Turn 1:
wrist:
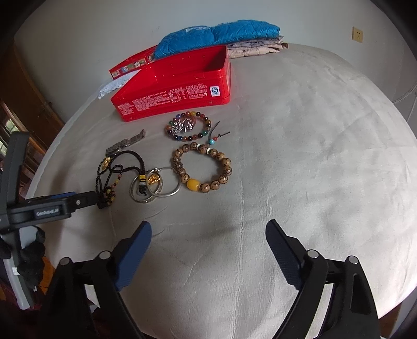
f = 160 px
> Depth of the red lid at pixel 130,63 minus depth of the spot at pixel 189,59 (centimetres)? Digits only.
14.4
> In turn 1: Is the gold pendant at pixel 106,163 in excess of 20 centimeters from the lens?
Yes.
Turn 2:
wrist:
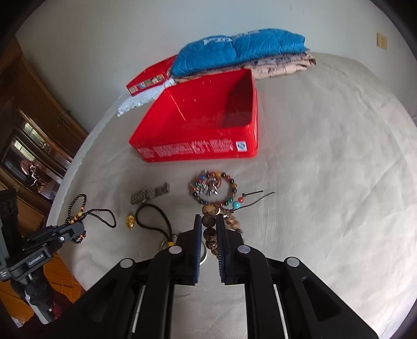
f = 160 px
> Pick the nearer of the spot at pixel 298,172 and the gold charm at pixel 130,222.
spot at pixel 298,172
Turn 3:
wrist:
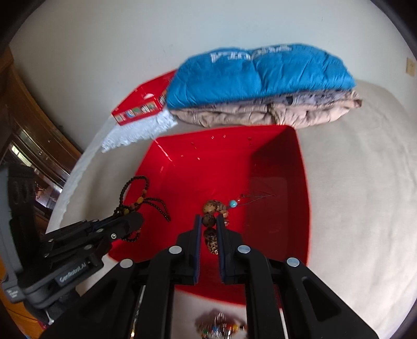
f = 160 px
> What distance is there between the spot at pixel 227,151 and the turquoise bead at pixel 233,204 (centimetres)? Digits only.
9.9
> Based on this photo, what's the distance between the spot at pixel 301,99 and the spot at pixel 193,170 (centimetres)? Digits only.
26.6
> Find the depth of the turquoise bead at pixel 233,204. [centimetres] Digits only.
23.6
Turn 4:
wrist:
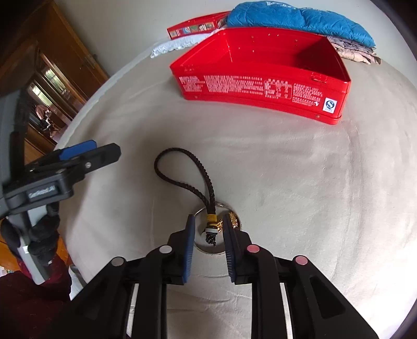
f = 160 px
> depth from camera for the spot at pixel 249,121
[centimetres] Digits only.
18.9
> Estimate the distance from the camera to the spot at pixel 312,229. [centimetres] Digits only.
11.7
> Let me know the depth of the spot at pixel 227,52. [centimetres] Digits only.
30.8
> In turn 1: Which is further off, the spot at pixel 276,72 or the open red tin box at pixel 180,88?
spot at pixel 276,72
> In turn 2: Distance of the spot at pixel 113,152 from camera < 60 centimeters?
Yes.
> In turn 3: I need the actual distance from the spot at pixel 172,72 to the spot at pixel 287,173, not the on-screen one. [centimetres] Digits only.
59.6
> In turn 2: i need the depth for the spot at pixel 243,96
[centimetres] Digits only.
36.5
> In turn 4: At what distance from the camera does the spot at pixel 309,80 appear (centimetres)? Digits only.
12.3
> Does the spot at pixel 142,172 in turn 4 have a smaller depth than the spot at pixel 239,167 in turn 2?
Yes.
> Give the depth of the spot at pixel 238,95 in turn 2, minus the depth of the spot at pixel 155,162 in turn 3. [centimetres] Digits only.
8.0
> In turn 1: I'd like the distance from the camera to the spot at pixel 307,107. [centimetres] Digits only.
22.3
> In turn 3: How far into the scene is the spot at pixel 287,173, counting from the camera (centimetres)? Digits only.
23.3
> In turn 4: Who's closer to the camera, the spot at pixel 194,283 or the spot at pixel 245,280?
spot at pixel 245,280
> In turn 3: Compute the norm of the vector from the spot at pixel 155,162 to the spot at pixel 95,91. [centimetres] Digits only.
82.3
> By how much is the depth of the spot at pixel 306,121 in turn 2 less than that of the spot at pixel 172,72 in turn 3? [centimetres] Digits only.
28.5
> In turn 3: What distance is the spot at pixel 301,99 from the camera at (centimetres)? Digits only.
26.0
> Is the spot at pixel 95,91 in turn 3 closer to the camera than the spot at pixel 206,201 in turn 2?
No.
